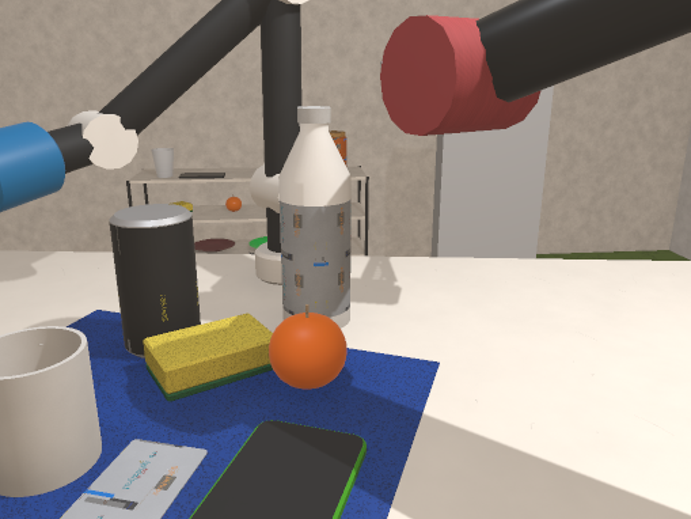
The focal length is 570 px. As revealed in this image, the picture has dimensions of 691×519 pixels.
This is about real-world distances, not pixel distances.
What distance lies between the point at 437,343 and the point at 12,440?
335 millimetres

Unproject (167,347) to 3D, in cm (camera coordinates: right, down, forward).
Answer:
(-14.0, 6.9, 45.5)

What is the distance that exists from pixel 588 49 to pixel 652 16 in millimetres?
34

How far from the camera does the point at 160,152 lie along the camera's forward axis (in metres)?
1.99

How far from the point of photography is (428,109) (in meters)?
0.35

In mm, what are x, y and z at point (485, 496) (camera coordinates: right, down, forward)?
(82, 138, 340)

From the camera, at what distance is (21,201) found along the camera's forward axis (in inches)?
20.19

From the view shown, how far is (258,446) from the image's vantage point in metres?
0.37

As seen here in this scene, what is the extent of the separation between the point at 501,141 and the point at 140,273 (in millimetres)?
1702

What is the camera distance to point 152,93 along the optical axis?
0.58 m

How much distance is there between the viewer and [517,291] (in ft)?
2.10

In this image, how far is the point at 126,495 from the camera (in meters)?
0.34

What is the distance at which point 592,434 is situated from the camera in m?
0.40

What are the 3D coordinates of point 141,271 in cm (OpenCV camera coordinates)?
(-16.4, 0.9, 46.4)

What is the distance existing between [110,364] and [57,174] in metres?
0.18

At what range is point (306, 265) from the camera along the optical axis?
0.52 metres
